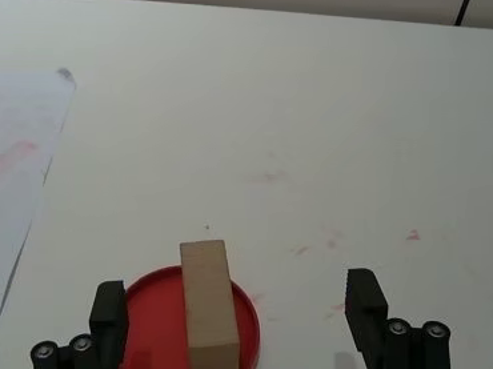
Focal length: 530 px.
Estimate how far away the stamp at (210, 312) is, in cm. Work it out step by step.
True size ≈ 1.7 cm
Edges: (187, 314), (234, 310)
Apparent size = √((234 - 187)² + (314 - 310)²) = 47 px
Depth = focal length · true size / apparent size = 530 · 1.7 / 47 = 19.2 cm
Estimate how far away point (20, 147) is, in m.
0.308
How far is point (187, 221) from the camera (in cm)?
28.0
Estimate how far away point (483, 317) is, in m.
0.251
